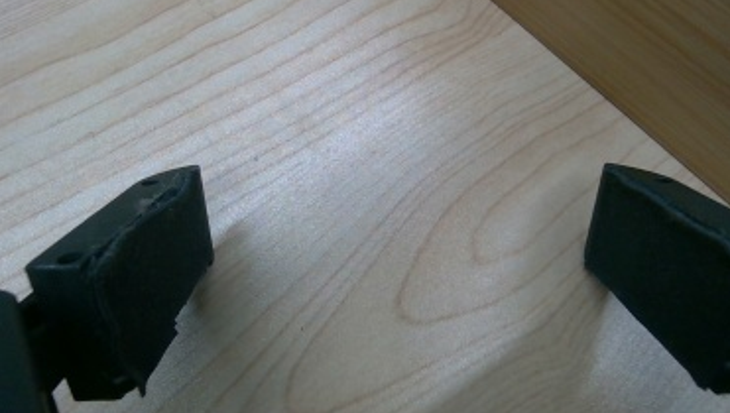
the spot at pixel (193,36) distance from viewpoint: 122 mm.
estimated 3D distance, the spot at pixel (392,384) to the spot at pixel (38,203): 93 mm.
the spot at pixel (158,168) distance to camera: 106 mm.
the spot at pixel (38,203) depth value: 103 mm.
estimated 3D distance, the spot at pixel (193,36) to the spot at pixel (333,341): 94 mm.
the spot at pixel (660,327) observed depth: 72 mm.
